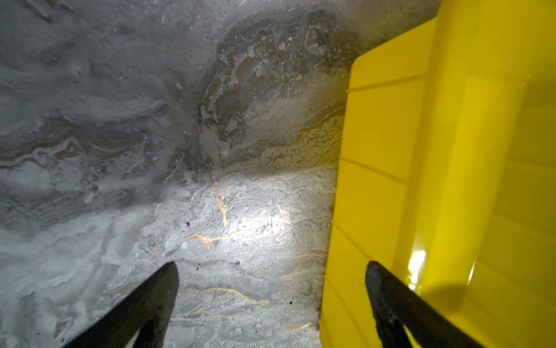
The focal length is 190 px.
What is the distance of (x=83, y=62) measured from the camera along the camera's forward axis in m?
0.106

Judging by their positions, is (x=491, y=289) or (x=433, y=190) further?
(x=491, y=289)

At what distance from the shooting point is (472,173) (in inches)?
6.91

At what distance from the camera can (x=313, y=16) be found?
124 millimetres

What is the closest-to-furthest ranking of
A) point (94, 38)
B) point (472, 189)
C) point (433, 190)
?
point (433, 190) → point (94, 38) → point (472, 189)

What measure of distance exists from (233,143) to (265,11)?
3.05 inches

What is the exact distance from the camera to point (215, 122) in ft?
0.410

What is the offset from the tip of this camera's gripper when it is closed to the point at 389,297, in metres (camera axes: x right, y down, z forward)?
(0.048, -0.001, -0.016)

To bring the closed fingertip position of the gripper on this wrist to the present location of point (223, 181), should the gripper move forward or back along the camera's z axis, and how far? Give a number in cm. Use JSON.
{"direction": "forward", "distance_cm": 4.0}

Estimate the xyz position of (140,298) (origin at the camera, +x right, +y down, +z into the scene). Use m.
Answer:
(-0.048, 0.045, 0.070)

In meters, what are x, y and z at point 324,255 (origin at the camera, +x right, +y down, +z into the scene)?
(0.043, 0.071, 0.163)

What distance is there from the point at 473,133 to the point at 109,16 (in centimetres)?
27.1

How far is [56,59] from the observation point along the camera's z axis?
0.103 meters

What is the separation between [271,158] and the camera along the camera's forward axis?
0.450 ft

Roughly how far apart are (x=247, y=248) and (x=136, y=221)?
0.078m

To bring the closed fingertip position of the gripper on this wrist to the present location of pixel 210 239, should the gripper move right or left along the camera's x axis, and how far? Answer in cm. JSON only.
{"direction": "left", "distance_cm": 4.5}

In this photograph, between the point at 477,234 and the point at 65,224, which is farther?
the point at 477,234

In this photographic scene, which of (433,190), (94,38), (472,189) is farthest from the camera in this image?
(472,189)

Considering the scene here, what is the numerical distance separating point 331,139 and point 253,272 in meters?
0.113

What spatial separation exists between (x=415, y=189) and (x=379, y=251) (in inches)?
1.56

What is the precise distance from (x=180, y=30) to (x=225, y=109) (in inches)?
1.84

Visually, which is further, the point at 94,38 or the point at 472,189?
the point at 472,189

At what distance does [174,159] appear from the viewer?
12.5cm

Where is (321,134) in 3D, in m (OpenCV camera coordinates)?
(0.035, -0.020, 0.141)

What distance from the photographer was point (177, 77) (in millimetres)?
116

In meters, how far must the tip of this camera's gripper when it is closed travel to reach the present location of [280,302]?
0.092

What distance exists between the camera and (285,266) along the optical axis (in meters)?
0.158
